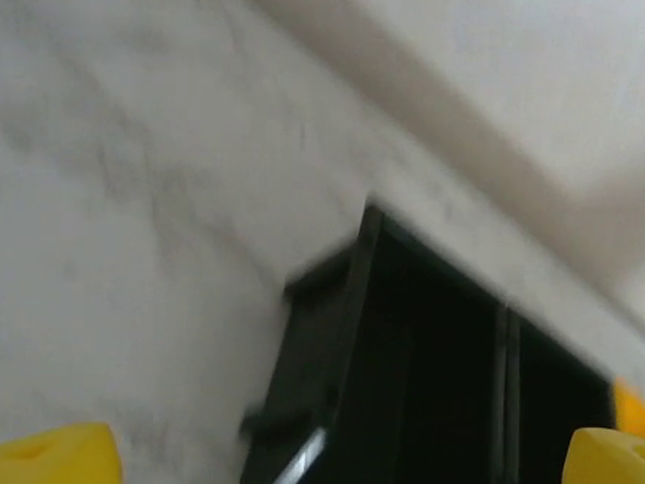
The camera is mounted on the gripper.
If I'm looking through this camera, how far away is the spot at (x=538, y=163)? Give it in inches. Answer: 21
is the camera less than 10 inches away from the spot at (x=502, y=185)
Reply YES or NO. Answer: NO
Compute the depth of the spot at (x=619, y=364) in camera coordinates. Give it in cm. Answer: 60
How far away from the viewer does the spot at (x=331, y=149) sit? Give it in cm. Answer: 45
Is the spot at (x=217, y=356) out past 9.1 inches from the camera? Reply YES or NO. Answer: YES
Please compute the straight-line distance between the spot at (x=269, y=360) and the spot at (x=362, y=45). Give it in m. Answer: 0.29
